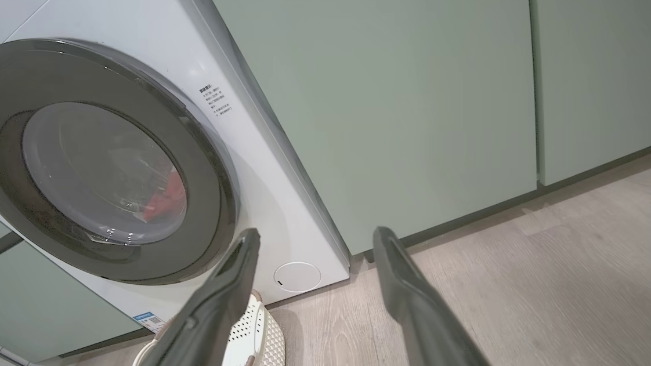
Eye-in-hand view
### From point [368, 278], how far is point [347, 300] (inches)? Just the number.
3.2

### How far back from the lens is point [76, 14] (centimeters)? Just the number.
40.1

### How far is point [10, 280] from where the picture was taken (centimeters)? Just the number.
68.2

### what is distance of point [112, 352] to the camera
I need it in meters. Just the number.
0.921

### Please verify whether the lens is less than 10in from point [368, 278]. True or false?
False.

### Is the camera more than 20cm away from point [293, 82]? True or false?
True.

